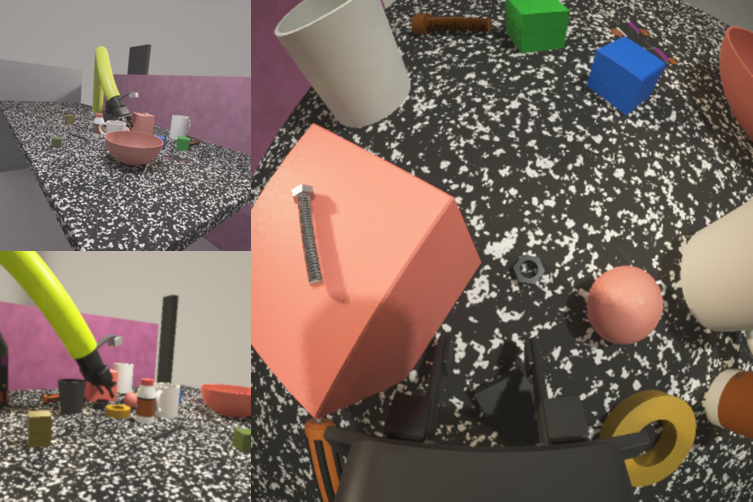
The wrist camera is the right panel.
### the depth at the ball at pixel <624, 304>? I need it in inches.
Close to 4.9in.

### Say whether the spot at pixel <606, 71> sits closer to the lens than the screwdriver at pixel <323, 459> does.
no

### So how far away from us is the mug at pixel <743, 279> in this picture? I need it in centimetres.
10.8cm or so.

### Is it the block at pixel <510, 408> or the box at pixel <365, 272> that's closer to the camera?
Looks like the box.

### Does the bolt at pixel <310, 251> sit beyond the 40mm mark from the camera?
yes

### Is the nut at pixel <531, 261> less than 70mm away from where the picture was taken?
no

